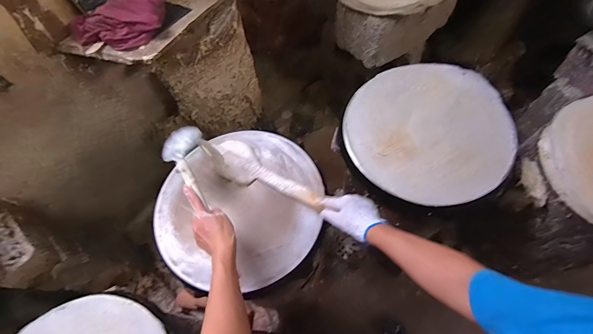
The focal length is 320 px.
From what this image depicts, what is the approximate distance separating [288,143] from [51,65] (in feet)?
2.18

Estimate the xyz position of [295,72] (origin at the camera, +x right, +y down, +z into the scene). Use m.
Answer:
(-0.006, -0.530, 1.768)

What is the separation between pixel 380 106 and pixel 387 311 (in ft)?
3.01

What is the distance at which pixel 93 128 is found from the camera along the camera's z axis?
1053 mm

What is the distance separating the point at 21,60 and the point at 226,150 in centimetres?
55.3

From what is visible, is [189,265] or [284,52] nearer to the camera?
[189,265]

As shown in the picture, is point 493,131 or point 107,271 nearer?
point 493,131

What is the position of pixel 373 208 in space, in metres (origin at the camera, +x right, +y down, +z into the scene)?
(0.157, 0.085, 0.645)

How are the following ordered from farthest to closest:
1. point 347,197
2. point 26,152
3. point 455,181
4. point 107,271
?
point 107,271, point 26,152, point 455,181, point 347,197

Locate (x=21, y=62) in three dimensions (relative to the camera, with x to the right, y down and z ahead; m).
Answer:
(-0.683, -0.259, 0.784)

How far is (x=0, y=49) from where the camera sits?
0.74m

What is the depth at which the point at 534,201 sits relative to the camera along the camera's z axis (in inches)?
31.04

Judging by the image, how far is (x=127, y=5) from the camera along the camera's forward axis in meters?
0.72

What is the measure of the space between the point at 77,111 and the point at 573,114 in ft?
4.53

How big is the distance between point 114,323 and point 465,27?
1.61 meters

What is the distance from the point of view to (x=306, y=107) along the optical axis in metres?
1.80

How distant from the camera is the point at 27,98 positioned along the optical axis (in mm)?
843

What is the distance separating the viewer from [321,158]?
1733 mm

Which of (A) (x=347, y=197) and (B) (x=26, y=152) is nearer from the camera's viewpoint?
(A) (x=347, y=197)

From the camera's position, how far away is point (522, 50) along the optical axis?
1382 mm

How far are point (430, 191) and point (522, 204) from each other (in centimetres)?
31.1

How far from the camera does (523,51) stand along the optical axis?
1384 mm

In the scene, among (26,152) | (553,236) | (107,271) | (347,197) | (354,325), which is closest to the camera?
(347,197)
